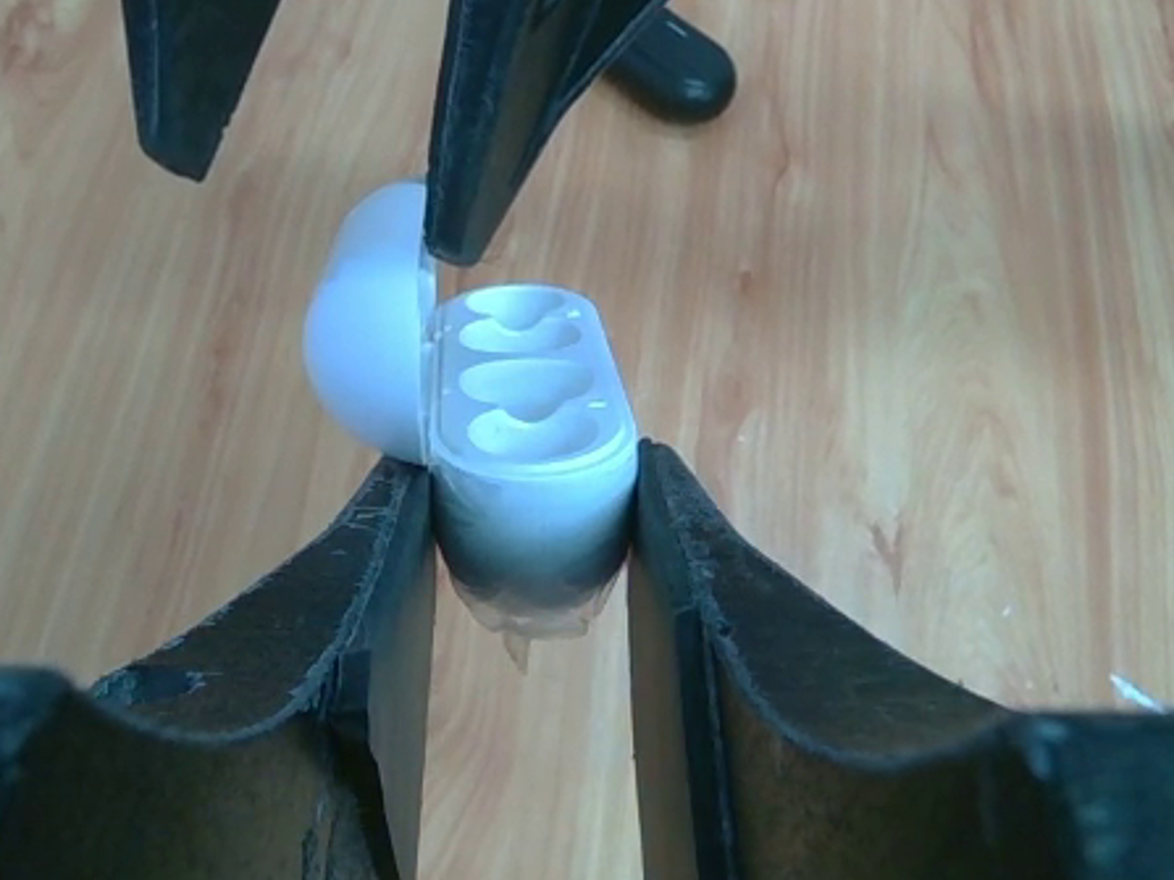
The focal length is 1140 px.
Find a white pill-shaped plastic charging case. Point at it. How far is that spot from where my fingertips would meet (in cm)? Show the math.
Where the fingertips would meet: pixel (537, 464), depth ≈ 14.9 cm
White pill-shaped plastic charging case: pixel (468, 384), depth ≈ 12.8 cm
Forward = object depth - fingertip depth = 12.8 - 14.9 = -2.1 cm
Right of the fingertips ≈ -0.8 cm
Down from the fingertips ≈ -1.1 cm
Total distance = √(forward² + right² + down²) = √((-2.1)² + (-0.8)² + (-1.1)²) = 2.5 cm
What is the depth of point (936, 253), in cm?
45.0
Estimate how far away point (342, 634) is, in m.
0.084
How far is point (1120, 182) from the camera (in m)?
0.477
